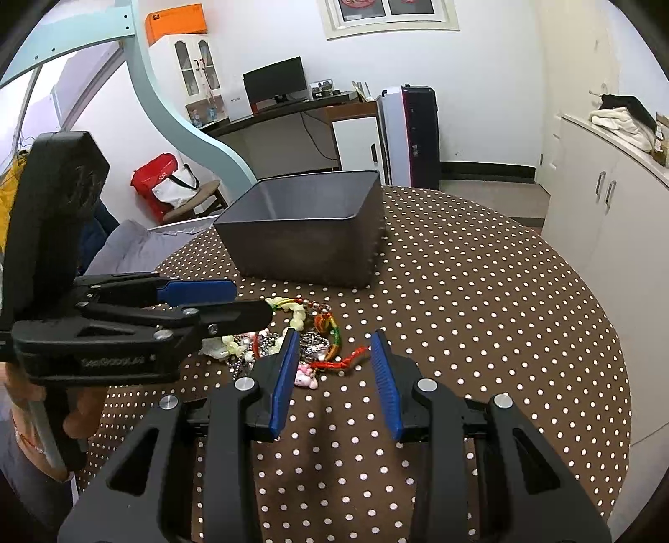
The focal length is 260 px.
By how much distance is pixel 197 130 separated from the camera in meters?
0.652

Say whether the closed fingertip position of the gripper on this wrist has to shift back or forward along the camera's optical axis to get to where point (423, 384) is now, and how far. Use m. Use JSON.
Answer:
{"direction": "back", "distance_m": 0.055}

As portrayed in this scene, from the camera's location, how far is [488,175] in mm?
1818

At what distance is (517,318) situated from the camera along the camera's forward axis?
0.156 metres

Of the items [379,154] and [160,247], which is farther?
[379,154]

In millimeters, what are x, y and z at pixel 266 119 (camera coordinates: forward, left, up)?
(1524, 471, 1065)

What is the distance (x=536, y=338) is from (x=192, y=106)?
2.249m

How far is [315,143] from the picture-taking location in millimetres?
2027

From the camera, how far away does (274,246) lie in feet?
0.695

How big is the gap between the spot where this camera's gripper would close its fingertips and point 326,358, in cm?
4.1

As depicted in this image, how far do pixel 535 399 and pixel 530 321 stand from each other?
0.206 feet

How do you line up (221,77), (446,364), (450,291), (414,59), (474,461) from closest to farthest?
(474,461) → (446,364) → (450,291) → (414,59) → (221,77)

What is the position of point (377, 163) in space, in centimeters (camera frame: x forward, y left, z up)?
(145.4, -26.0, 66.7)

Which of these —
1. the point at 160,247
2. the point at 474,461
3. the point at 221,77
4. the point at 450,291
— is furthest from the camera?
the point at 221,77

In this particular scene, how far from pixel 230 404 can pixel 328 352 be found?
0.357 ft

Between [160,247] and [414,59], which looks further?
[414,59]

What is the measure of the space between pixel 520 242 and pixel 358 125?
4.467ft

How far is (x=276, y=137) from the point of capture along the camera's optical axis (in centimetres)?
203.5

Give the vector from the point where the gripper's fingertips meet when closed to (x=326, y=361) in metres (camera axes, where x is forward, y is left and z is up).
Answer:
(0.034, 0.006, -0.021)

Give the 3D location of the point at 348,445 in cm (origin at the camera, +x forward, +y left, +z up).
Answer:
(12.4, -0.8, -9.7)

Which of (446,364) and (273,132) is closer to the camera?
(446,364)

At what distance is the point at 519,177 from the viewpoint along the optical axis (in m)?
1.720

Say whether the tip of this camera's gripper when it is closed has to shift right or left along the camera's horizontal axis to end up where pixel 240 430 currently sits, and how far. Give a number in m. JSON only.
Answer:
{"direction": "left", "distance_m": 0.026}

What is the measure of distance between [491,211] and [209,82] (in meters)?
2.351

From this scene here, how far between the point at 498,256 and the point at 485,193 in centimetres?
180.8

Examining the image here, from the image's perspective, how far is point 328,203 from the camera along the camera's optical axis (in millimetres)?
273

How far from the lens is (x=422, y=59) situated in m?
1.338
